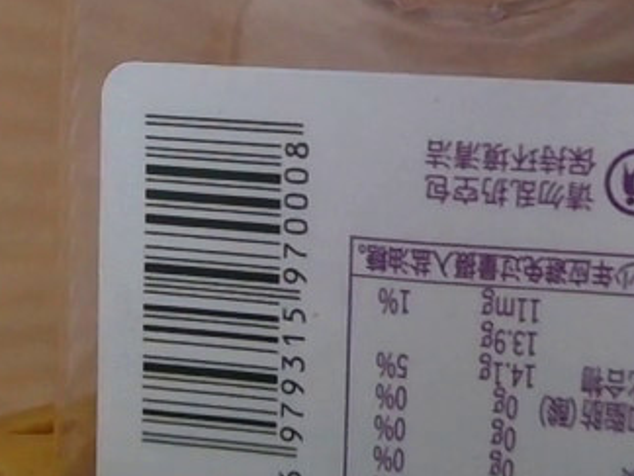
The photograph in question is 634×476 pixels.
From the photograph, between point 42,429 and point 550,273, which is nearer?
point 550,273

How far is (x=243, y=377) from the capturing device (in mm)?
67

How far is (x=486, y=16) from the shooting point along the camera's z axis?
0.207 feet

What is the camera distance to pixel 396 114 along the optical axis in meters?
0.061

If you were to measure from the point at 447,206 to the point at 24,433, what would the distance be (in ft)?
0.170

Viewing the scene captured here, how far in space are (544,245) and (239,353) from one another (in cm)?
2.7

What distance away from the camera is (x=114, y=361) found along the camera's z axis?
0.231 feet

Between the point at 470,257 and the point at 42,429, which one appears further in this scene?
the point at 42,429

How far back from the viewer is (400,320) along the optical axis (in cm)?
6.3

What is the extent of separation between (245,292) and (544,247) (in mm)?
25

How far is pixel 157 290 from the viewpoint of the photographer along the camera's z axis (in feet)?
0.225

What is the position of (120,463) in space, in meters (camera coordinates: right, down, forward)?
(-0.016, 0.019, 0.071)

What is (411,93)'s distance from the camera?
0.061 m

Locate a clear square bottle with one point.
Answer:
(445,267)

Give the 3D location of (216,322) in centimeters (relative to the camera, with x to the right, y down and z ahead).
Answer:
(-0.8, 0.7, 6.7)

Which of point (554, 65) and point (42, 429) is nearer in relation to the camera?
point (554, 65)

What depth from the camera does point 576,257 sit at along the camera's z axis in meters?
0.059
